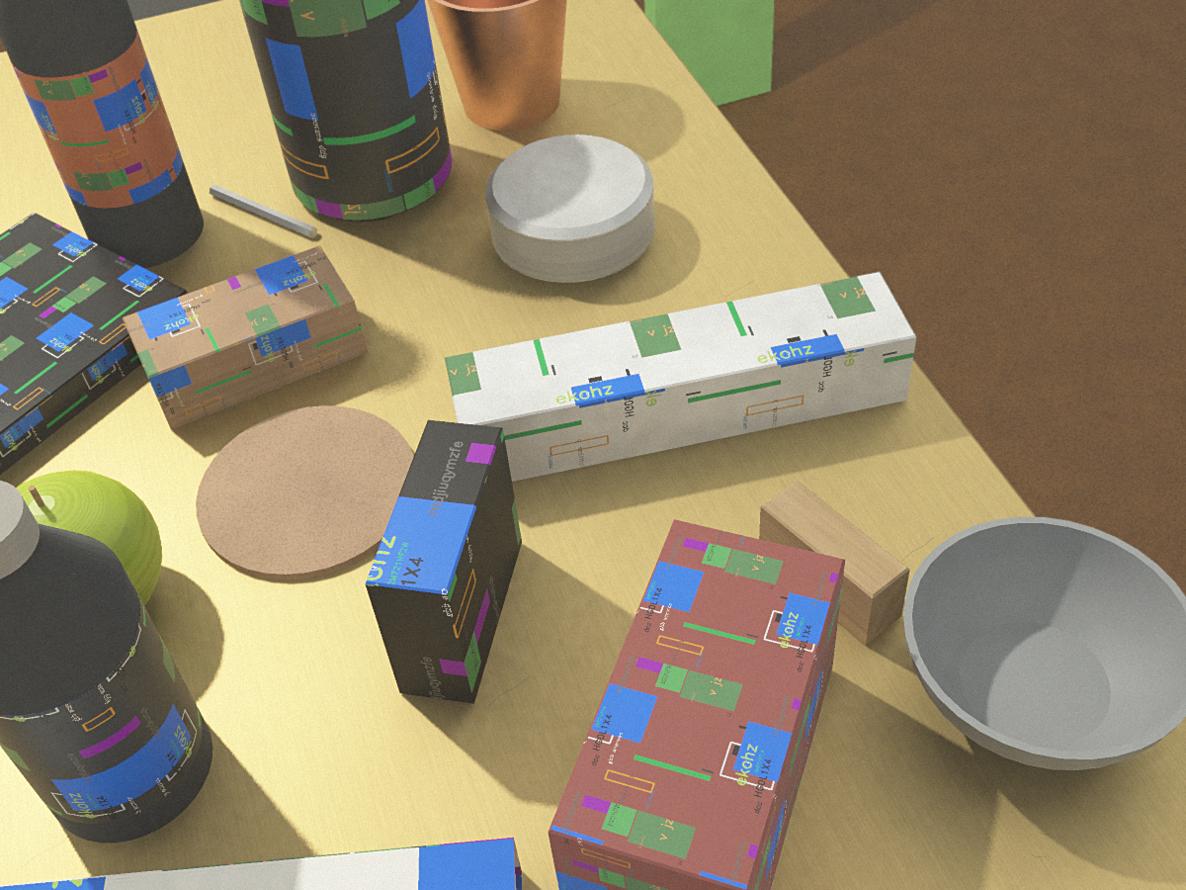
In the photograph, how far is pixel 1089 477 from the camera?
169.1cm

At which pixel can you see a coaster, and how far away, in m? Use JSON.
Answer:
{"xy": [302, 491], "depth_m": 0.589}

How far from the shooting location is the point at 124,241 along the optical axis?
0.694m

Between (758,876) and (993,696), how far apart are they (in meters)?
0.140

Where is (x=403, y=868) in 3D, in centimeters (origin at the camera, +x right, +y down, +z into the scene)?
(-6.2, 14.0, 44.5)

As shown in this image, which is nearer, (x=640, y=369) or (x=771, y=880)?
(x=771, y=880)

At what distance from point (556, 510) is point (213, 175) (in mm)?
323

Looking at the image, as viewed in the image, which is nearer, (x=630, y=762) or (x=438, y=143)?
(x=630, y=762)

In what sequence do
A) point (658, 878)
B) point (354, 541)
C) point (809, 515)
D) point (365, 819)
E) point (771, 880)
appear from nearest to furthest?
point (658, 878)
point (771, 880)
point (365, 819)
point (809, 515)
point (354, 541)

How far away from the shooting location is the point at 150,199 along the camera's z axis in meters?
0.682

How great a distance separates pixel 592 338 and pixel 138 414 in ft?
0.722

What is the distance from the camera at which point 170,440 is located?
62.1 centimetres

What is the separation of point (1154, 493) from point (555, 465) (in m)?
1.292

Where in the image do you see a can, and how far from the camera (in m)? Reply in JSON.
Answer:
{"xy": [571, 209], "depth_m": 0.661}

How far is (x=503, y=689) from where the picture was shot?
0.519m

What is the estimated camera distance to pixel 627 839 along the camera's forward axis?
40.0cm

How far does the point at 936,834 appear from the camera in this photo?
1.537 ft

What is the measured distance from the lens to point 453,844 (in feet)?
1.478

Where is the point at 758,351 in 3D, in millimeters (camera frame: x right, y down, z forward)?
(71, -40, 577)
